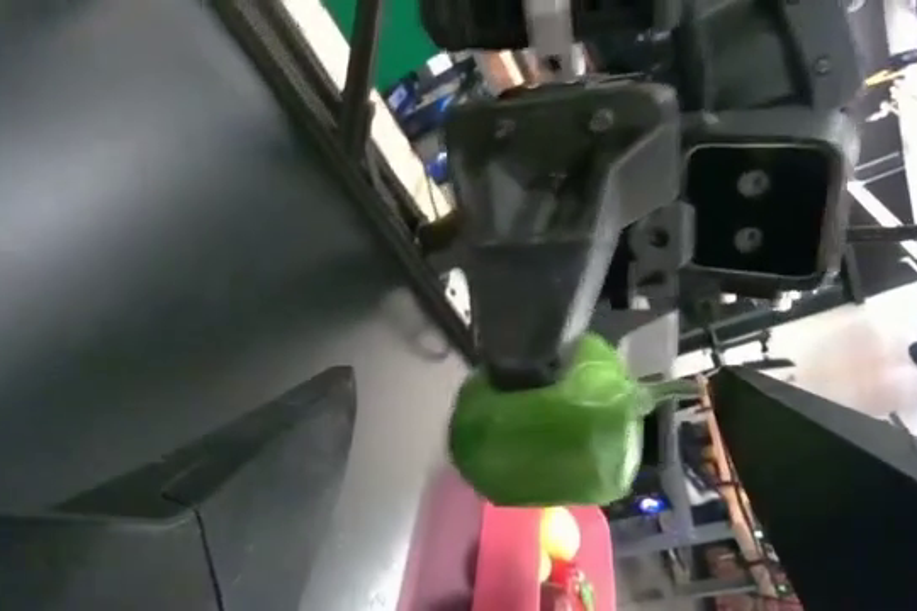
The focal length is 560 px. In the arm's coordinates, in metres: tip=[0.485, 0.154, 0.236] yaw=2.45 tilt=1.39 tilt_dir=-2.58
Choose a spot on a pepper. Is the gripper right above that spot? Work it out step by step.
Pepper: pixel (551, 431)
Going straight down, the gripper lands at: (551, 395)
Offset right in the image ≈ -0.009 m
Offset up in the image ≈ -0.015 m
Image right, in the arm's axes = (cos(yaw), sin(yaw)) = (cos(2.45), sin(2.45)) = (-0.770, 0.638)
Image up, in the arm's axes = (-sin(yaw), cos(yaw)) = (-0.638, -0.770)
Move = offset right × image right + offset up × image up = -0.009 × (-0.770, 0.638) + (-0.015) × (-0.638, -0.770) = (0.017, 0.006) m
New position = tip + move = (0.485, 0.154) + (0.017, 0.006) = (0.502, 0.160) m
Length of the move = √(0.017² + 0.006²) = 0.018 m
Lined up (within 0.02 m)? 0.018 < 0.02, so yes
